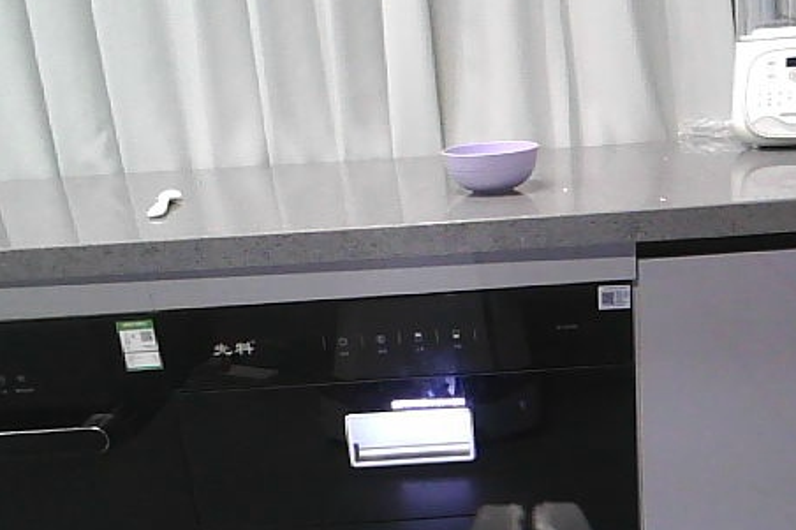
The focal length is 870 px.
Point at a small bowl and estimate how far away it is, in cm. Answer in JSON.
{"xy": [486, 166], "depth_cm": 112.8}
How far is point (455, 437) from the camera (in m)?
1.13
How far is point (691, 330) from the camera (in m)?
1.08
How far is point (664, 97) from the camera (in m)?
1.60
